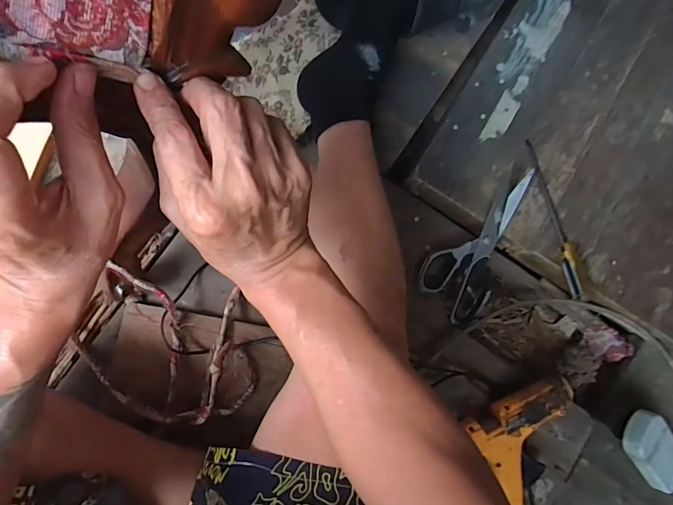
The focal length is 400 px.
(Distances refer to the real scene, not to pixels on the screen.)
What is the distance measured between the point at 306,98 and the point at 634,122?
476 millimetres

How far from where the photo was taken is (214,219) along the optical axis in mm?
210

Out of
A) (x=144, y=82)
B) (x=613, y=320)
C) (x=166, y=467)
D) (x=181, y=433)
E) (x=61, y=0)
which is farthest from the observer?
(x=613, y=320)

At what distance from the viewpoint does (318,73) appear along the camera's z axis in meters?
0.516

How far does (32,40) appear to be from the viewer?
0.179 meters

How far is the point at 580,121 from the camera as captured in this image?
23.89 inches

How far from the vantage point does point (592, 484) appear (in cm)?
53.7

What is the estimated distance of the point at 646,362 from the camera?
580 millimetres

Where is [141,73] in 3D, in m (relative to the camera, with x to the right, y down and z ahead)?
(-0.111, -0.101, 0.224)

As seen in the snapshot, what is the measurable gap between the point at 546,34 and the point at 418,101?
20.6 centimetres

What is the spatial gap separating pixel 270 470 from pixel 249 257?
0.593ft

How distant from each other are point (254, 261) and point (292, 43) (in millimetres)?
442

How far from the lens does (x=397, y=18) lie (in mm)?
470

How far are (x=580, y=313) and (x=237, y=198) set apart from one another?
0.571m

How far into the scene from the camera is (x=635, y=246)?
1.916 ft

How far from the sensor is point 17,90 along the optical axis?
161 mm

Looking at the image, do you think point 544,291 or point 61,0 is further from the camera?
point 544,291

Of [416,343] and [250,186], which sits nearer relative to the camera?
[250,186]

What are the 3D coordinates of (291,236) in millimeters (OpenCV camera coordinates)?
(-30, -10, 260)

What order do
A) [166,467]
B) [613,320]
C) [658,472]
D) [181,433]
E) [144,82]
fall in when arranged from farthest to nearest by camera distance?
[613,320] > [658,472] > [181,433] > [166,467] > [144,82]

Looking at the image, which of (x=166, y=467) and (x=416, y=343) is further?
(x=416, y=343)

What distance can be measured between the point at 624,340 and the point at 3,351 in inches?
27.97

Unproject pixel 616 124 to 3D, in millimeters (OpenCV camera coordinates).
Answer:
(397, -181, 610)
